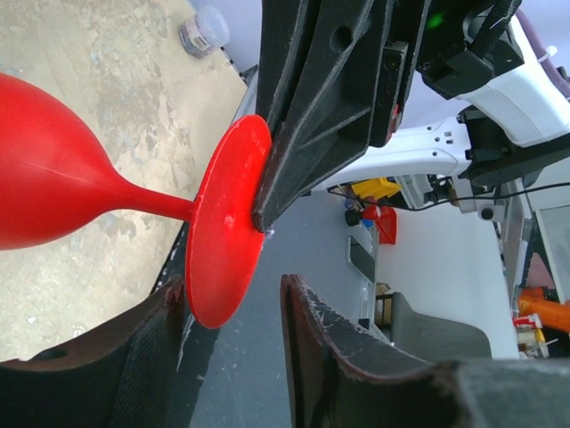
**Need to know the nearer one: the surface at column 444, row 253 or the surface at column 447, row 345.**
the surface at column 447, row 345

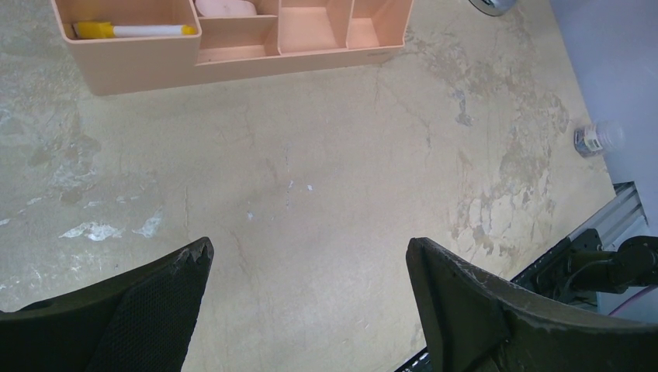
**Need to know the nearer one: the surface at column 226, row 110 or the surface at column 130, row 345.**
the surface at column 130, row 345

